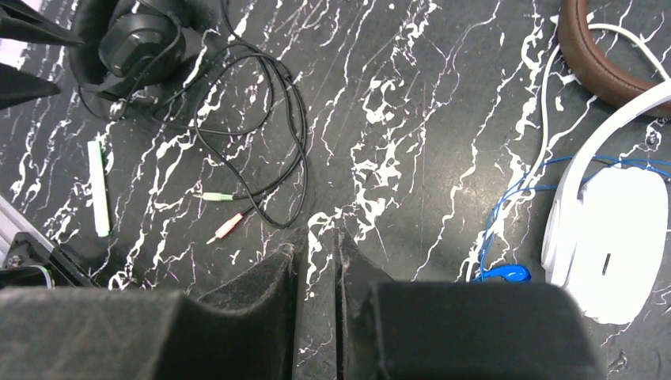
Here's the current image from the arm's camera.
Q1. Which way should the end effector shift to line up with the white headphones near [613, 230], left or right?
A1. right

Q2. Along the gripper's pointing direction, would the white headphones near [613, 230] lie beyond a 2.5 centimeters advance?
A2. no

